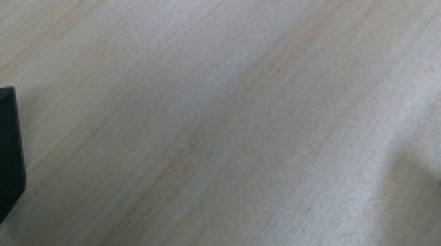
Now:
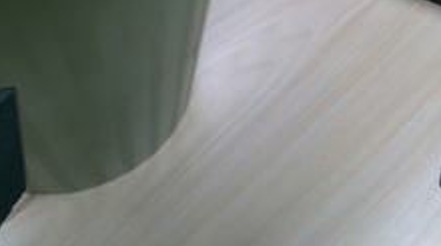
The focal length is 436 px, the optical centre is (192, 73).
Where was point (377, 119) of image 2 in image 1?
out of view
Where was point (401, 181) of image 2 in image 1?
out of view
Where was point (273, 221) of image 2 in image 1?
[171, 47]
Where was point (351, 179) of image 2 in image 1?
out of view
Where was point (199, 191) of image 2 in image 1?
[17, 8]
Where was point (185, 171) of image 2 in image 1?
out of view
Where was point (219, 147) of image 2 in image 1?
out of view
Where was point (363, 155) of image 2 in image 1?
out of view
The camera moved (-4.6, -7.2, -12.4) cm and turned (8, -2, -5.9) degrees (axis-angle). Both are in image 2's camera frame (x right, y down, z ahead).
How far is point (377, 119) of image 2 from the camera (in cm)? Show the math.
Same point in image 1: out of view, so can't triangulate
Depth by eye ≈ 27.3 cm
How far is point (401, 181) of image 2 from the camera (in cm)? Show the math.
Same point in image 1: out of view, so can't triangulate
Depth by eye ≈ 25.0 cm
